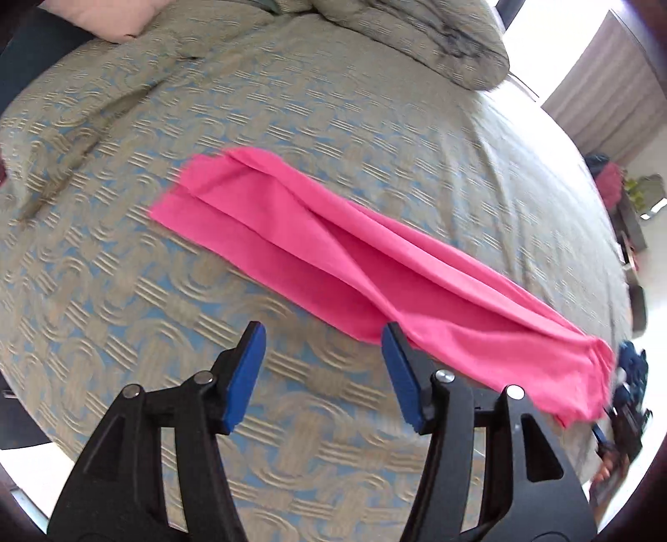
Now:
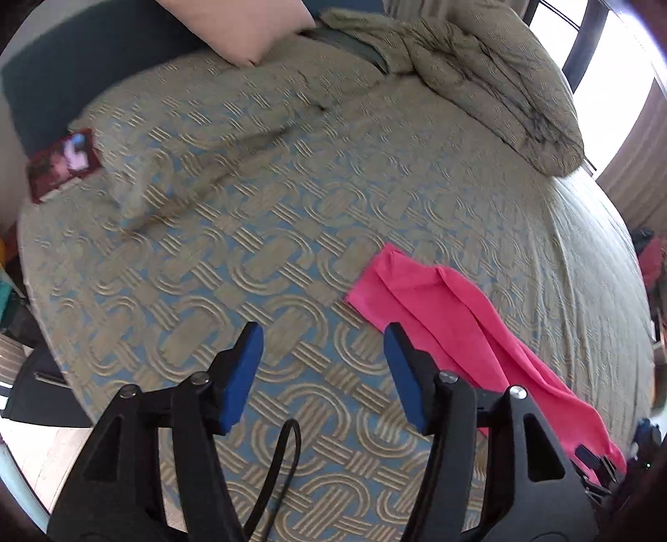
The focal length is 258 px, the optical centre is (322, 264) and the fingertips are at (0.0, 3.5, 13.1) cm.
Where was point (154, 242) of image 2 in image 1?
[41, 222]
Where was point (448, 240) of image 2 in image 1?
[319, 149]
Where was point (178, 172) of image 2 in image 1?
[51, 154]
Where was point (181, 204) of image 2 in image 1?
[56, 182]
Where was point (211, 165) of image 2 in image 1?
[79, 139]
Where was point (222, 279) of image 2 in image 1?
[82, 237]
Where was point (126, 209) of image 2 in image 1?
[19, 201]
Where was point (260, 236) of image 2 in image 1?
[115, 188]
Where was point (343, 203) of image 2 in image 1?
[196, 136]
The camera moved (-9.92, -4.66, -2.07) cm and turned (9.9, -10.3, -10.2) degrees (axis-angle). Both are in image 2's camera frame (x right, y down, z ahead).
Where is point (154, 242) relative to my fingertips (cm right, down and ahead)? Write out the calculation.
In image 1: (41, 222)
Lens distortion: too large to triangulate
Depth by eye ≈ 24.2 cm
Right of the camera ≈ -18.7 cm
Down from the camera ≈ -2.5 cm
From the fingertips = (right, down, depth) - fingertips = (-18.7, -2.5, 24.2) - (0.0, 3.5, 13.1) = (-18.7, -6.0, 11.1) cm
Is that point where the fingertips would close? no
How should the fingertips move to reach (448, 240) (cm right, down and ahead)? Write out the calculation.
In image 1: (319, 149)
Lens distortion: too large to triangulate
Depth by eye ≈ 31.4 cm
Right of the camera ≈ 16.8 cm
Down from the camera ≈ -3.3 cm
From the fingertips = (right, down, depth) - fingertips = (16.8, -3.3, 31.4) - (0.0, 3.5, 13.1) = (16.8, -6.8, 18.3) cm
Is that point where the fingertips would close? no
